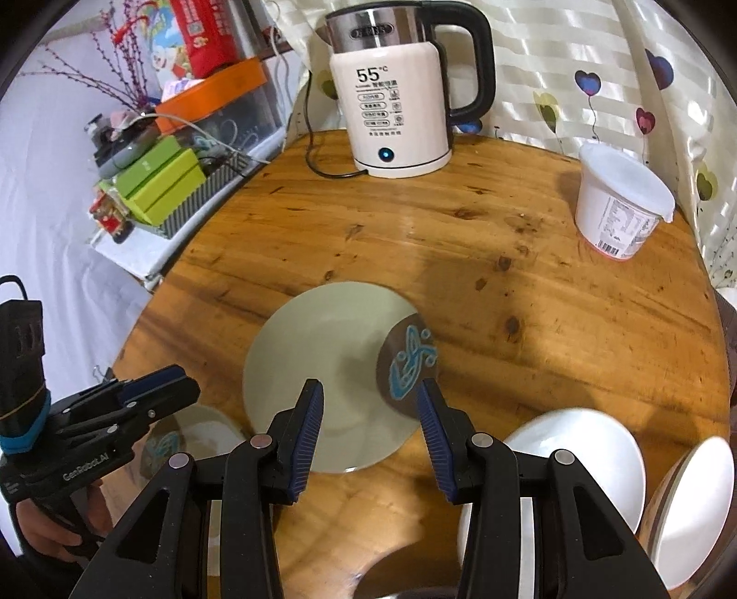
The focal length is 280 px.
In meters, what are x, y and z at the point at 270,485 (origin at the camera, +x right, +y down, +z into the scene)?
(-0.026, 0.046, 0.062)

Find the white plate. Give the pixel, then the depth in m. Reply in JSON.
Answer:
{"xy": [203, 429], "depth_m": 0.203}

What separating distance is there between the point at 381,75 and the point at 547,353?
1.042 feet

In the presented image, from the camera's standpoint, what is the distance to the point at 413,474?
0.17 metres

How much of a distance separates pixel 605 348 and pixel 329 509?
0.833 feet

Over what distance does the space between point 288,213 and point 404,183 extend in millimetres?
157

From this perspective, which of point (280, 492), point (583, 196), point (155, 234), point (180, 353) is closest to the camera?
point (280, 492)

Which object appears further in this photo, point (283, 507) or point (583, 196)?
point (583, 196)

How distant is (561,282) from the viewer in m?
0.22

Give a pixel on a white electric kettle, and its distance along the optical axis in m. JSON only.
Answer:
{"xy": [392, 106], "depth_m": 0.260}

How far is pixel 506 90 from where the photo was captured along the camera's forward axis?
289 mm

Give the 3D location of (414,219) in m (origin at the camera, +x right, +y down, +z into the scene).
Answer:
(0.051, -0.102, 0.294)

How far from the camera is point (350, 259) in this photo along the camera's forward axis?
0.28 metres

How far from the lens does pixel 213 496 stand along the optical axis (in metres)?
0.06

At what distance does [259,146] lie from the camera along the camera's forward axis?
540 mm

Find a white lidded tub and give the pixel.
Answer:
[617,203]

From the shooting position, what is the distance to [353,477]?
0.572ft

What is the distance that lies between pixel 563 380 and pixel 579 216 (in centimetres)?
19.0

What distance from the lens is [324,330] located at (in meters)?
0.23

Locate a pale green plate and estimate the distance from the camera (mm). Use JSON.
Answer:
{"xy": [323, 364], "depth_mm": 217}

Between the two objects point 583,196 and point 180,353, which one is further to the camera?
point 180,353
